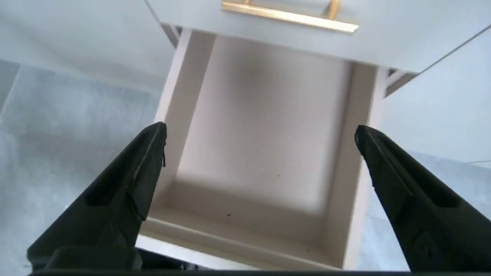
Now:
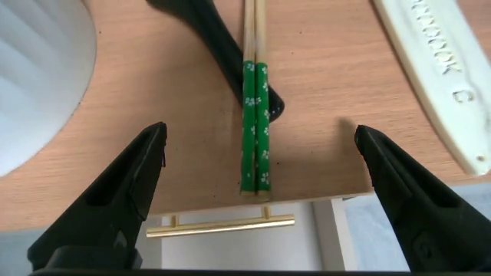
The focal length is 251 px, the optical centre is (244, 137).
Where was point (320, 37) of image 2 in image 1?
out of view
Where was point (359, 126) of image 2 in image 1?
on the gripper
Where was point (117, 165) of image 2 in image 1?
on the gripper
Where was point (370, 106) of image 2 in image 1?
out of view
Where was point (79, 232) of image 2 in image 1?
on the gripper
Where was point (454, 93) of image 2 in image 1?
out of view
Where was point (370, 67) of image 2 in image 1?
out of view
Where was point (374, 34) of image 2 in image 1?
out of view
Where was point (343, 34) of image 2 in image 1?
out of view
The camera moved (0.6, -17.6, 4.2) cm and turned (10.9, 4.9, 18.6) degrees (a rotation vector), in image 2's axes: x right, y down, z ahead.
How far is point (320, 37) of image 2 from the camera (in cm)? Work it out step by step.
Match in image 1: out of view, so can't triangulate
Depth: about 17.5 cm
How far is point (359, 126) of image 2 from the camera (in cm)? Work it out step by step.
Match in image 1: it moves with the camera, so can't triangulate
Depth: about 12.3 cm
